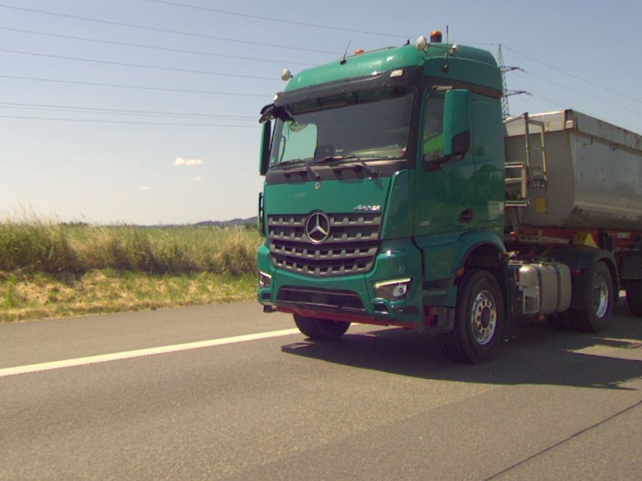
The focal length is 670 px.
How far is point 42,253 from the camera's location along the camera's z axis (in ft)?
45.7

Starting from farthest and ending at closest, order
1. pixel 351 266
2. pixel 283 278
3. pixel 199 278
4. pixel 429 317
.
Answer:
pixel 199 278 → pixel 283 278 → pixel 351 266 → pixel 429 317

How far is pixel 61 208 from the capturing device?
47.7ft

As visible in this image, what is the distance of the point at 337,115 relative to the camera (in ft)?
31.5

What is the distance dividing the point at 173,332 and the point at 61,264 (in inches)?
241

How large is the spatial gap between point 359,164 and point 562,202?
4.42 metres

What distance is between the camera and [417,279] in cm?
747

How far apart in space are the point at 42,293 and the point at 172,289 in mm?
3299

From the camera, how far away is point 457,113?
7420mm

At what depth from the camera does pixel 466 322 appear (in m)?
7.88

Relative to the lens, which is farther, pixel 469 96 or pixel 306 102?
pixel 306 102

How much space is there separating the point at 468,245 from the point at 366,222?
1.13m

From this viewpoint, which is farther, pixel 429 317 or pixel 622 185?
pixel 622 185

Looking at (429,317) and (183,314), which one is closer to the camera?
(429,317)

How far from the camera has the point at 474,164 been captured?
8.10m

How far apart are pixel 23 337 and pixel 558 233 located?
8554mm

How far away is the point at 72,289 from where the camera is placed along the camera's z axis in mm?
13702

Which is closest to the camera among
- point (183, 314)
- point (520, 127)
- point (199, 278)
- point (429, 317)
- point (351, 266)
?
point (429, 317)

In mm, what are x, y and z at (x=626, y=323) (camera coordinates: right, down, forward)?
(4825, 1283, 12025)

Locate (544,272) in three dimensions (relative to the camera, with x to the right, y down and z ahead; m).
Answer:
(2.85, 0.40, 9.50)

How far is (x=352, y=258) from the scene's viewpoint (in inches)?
315

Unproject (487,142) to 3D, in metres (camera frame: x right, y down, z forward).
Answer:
(1.91, -1.11, 8.39)

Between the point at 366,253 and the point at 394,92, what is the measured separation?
6.01 feet
